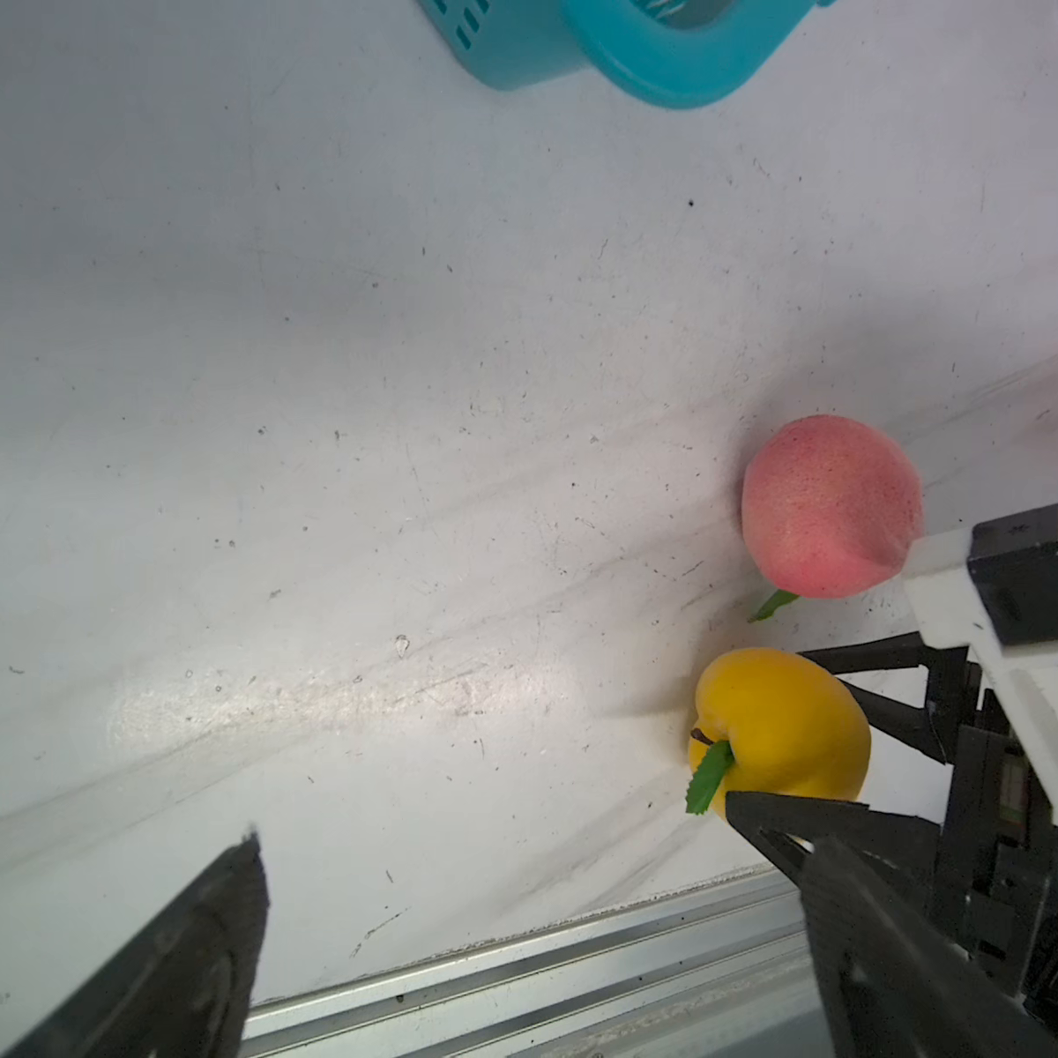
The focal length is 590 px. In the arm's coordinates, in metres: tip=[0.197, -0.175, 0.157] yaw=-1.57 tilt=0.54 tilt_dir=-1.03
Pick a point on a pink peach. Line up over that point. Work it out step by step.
Pink peach: pixel (827, 525)
Going straight down, the gripper lands at: (345, 603)
Offset right in the image: about 0.181 m
Offset up in the image: about 0.022 m
Image right, in the arm's axes = (cos(yaw), sin(yaw)) = (cos(-1.57), sin(-1.57)) = (0.001, -1.000)
Image up, in the arm's axes = (-sin(yaw), cos(yaw)) = (1.000, 0.001)
Move = offset right * image right + offset up * image up = 0.181 * (0.001, -1.000) + 0.022 * (1.000, 0.001) = (0.022, -0.181) m
New position = tip + move = (0.197, -0.175) + (0.022, -0.181) = (0.219, -0.356) m
Length of the move = sqrt(0.022^2 + (-0.181)^2) = 0.182 m
Already lined up (within 0.02 m)? 0.182 >= 0.02, so no
